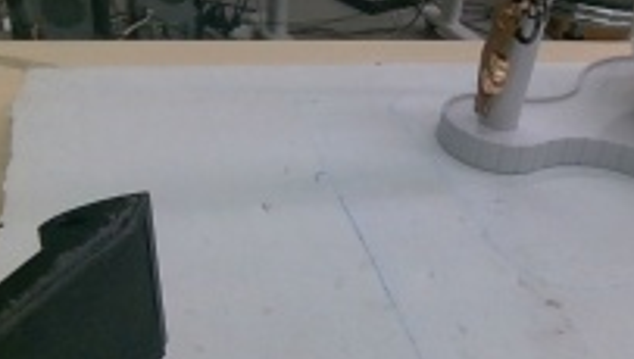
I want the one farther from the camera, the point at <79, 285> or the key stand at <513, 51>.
the key stand at <513, 51>
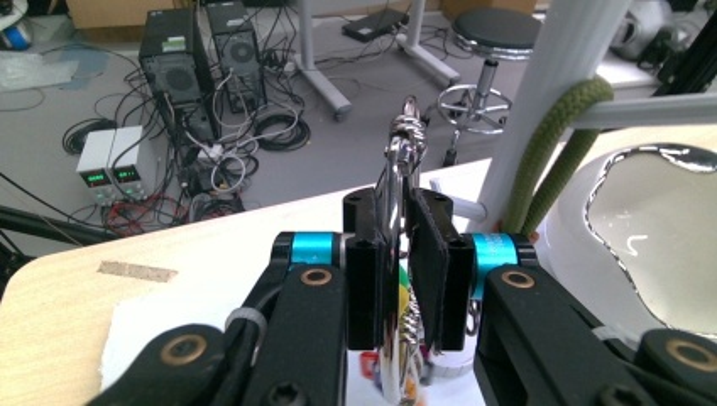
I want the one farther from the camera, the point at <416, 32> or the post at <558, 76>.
the point at <416, 32>
